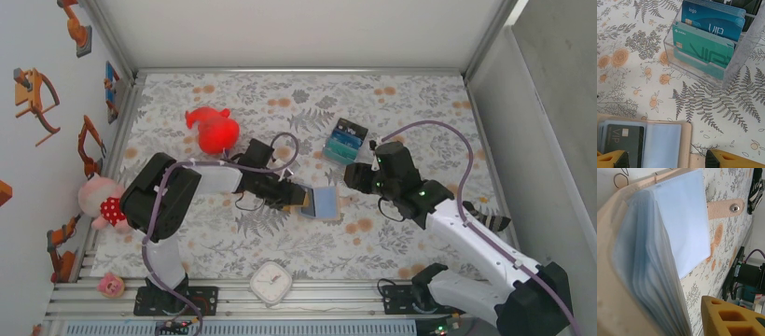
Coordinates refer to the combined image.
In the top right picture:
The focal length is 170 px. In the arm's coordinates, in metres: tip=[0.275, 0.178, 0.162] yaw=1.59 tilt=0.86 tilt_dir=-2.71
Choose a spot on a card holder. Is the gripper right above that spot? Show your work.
Card holder: pixel (664, 159)
Going straight down, the gripper lands at: (715, 153)
Gap right in the image ≈ -0.073 m
Gap up in the image ≈ -0.008 m
Image right, in the arm's axes = (cos(yaw), sin(yaw)) = (cos(1.59), sin(1.59)) = (-0.019, 1.000)
Image up, in the arm's axes = (-sin(yaw), cos(yaw)) = (-1.000, -0.019)
Move = gap right × image right + gap up × image up = -0.073 × (-0.019, 1.000) + (-0.008) × (-1.000, -0.019) = (0.009, -0.073) m
New position = tip + move = (0.275, 0.178) + (0.009, -0.073) = (0.284, 0.105) m
Length of the move = √(0.009² + (-0.073)²) = 0.074 m
Lined up (within 0.02 m)? 0.074 ≥ 0.02, so no
